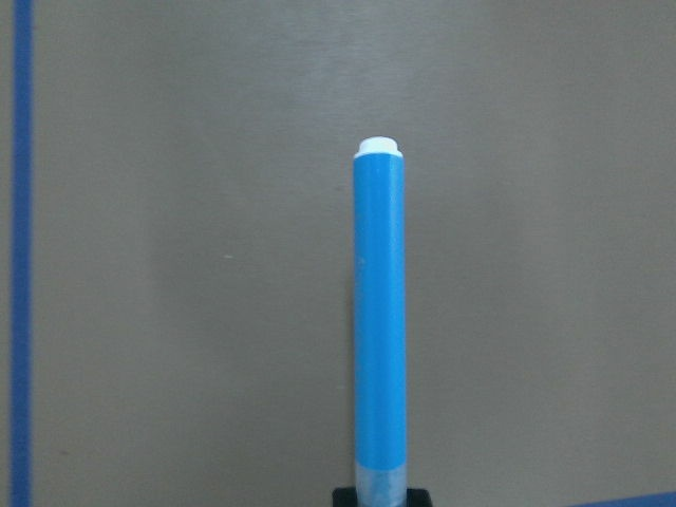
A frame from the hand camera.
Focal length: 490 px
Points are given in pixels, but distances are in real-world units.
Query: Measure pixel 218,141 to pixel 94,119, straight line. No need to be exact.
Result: 60 mm
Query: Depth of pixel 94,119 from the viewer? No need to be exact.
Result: 232 mm
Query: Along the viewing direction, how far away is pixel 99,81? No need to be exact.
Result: 234 mm
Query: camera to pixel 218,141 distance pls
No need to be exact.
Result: 231 mm
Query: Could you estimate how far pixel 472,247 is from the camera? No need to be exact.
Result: 226 mm
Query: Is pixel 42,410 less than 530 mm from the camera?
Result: yes
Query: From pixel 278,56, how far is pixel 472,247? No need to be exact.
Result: 130 mm
